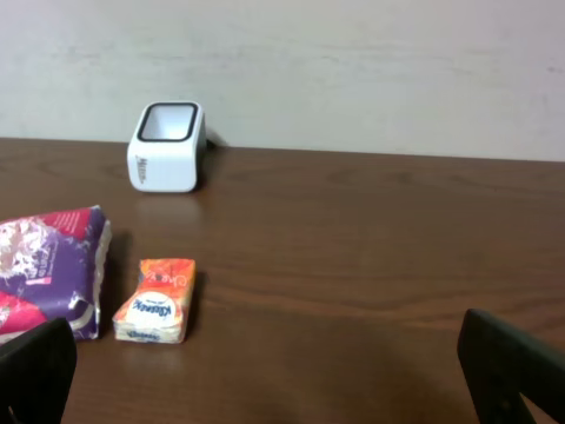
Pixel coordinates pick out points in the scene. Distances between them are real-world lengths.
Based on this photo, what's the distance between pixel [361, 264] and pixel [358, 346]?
3.9 inches

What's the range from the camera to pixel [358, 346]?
11.5 inches

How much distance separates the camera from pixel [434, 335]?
12.0 inches

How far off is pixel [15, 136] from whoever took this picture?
25.1 inches

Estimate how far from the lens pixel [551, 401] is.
2.8 inches

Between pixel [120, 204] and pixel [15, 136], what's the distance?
13.5 inches

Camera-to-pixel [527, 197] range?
19.3 inches

